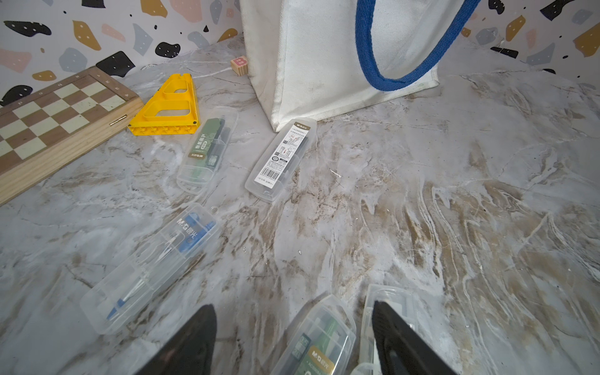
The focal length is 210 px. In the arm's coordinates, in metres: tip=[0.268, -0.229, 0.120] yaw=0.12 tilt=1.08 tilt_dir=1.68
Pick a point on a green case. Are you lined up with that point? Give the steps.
Green case: at (208, 149)
Going straight down, the gripper lands at: (294, 332)
Offset right in the picture: about -0.111 m
Offset up in the picture: about 0.185 m
Picture right, in the arm's axes = (cos(yaw), sin(yaw)) = (cos(0.12), sin(0.12)) = (0.993, 0.120)
Picture up, in the arm's axes = (-sin(yaw), cos(yaw)) = (-0.120, 0.993)
Move = offset right * picture right + offset up * picture up = -0.111 * (0.993, 0.120) + 0.185 * (-0.120, 0.993) = (-0.132, 0.170) m
Goal = tip + move = (0.268, -0.229) + (-0.132, 0.170) = (0.136, -0.059) m
Length of the move = sqrt((-0.132)^2 + 0.170^2) = 0.215 m
Lined up (within 0.02 m)? 0.215 >= 0.02, so no
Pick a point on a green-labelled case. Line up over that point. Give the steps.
Green-labelled case: at (319, 337)
Going straight down, the gripper lands at: (294, 332)
Offset right in the picture: about 0.021 m
Offset up in the picture: about -0.004 m
Picture right, in the arm's axes = (cos(yaw), sin(yaw)) = (cos(0.12), sin(0.12)) = (0.993, 0.120)
Picture up, in the arm's axes = (-sin(yaw), cos(yaw)) = (-0.120, 0.993)
Move = offset right * picture right + offset up * picture up = 0.021 * (0.993, 0.120) + (-0.004) * (-0.120, 0.993) = (0.021, -0.001) m
Goal = tip + move = (0.268, -0.229) + (0.021, -0.001) = (0.289, -0.230) m
Length of the move = sqrt(0.021^2 + (-0.001)^2) = 0.021 m
Lined up to begin with (within 0.02 m)? 0.021 >= 0.02, so no
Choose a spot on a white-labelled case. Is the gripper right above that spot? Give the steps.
White-labelled case: at (280, 158)
Going straight down, the gripper lands at: (294, 332)
Offset right in the picture: about -0.018 m
Offset up in the picture: about 0.170 m
Picture right, in the arm's axes = (cos(yaw), sin(yaw)) = (cos(0.12), sin(0.12)) = (0.993, 0.120)
Picture up, in the arm's axes = (-sin(yaw), cos(yaw)) = (-0.120, 0.993)
Move = offset right * picture right + offset up * picture up = -0.018 * (0.993, 0.120) + 0.170 * (-0.120, 0.993) = (-0.038, 0.167) m
Goal = tip + move = (0.268, -0.229) + (-0.038, 0.167) = (0.230, -0.062) m
Length of the move = sqrt((-0.038)^2 + 0.167^2) = 0.171 m
Lined up (within 0.02 m)? 0.171 >= 0.02, so no
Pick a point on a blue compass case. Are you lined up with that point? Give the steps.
Blue compass case: at (152, 266)
Going straight down, the gripper lands at: (294, 332)
Offset right in the picture: about -0.137 m
Offset up in the picture: about 0.050 m
Picture right, in the arm's axes = (cos(yaw), sin(yaw)) = (cos(0.12), sin(0.12)) = (0.993, 0.120)
Picture up, in the arm's axes = (-sin(yaw), cos(yaw)) = (-0.120, 0.993)
Move = offset right * picture right + offset up * picture up = -0.137 * (0.993, 0.120) + 0.050 * (-0.120, 0.993) = (-0.142, 0.033) m
Goal = tip + move = (0.268, -0.229) + (-0.142, 0.033) = (0.126, -0.196) m
Length of the move = sqrt((-0.142)^2 + 0.033^2) = 0.146 m
Lined up (within 0.02 m)? 0.146 >= 0.02, so no
